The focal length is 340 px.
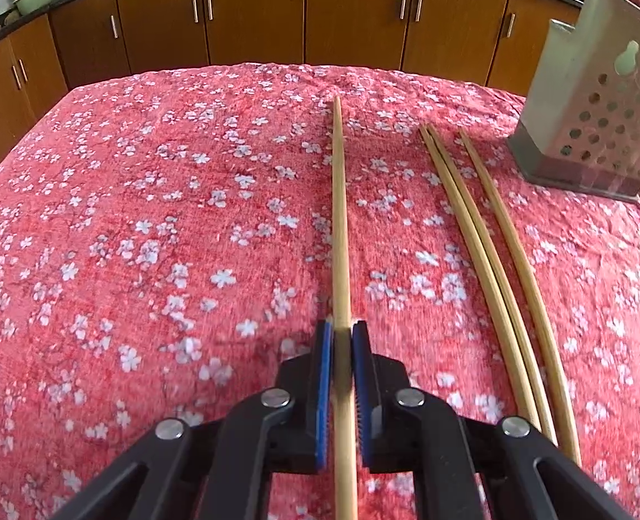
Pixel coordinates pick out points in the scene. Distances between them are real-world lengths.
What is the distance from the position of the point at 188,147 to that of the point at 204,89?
0.302ft

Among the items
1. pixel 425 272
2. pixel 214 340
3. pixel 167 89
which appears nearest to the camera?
pixel 214 340

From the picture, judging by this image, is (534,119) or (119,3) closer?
(534,119)

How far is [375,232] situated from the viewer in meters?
0.17

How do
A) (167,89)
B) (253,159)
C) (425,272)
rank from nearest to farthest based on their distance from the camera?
(425,272) < (253,159) < (167,89)

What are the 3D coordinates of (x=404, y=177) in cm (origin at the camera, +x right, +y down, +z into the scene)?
(4.9, -4.8, 19.2)

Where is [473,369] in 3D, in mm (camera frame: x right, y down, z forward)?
(61, 45, 122)

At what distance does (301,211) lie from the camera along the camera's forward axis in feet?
0.57

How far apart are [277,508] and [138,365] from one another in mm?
77

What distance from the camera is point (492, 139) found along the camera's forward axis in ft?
0.74

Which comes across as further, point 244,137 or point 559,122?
point 244,137

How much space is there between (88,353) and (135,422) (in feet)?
0.13

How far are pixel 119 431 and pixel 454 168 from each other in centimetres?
22.0

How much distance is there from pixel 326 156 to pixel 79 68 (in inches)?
64.22

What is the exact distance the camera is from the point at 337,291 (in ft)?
0.46

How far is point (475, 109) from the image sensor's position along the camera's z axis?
0.25 metres

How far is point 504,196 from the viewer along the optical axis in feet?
0.61

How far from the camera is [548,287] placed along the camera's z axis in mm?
146

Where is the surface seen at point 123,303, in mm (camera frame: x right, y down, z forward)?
(-90, 21, 137)

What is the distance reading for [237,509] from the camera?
4.7cm

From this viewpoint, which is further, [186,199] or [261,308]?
[186,199]

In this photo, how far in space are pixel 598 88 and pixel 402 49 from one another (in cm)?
121.0

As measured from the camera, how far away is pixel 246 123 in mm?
225
